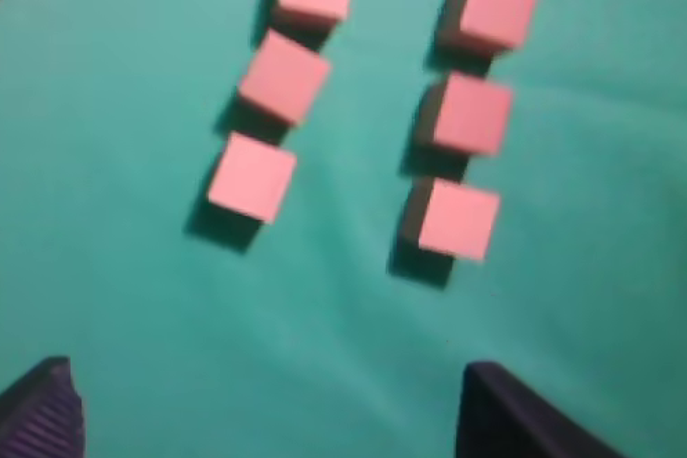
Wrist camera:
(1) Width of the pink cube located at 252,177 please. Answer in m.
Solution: 0.03 metres.
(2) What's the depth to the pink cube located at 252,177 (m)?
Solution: 0.28 metres.
